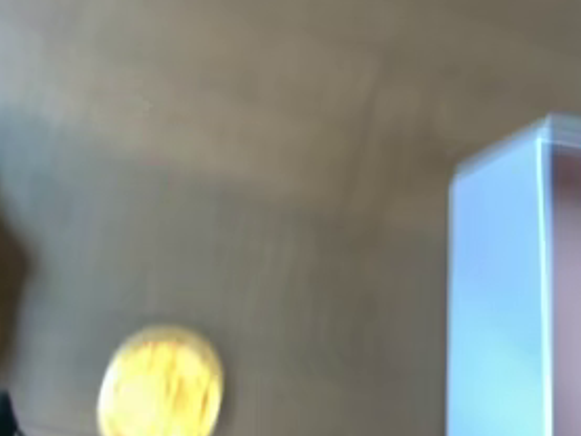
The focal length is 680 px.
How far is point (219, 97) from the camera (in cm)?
36.3
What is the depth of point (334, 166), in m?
0.373
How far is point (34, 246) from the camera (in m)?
0.316
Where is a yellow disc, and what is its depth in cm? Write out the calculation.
Pixel: (160, 399)
Endpoints: (104, 385), (216, 413)
Span in the image = √((216 − 104)² + (413 − 385)²) = 115 px
Actual span ≈ 4.9 cm
Distance from the camera = focal length × actual span / span in the image = 680 × 4.9 / 115 = 29.0 cm
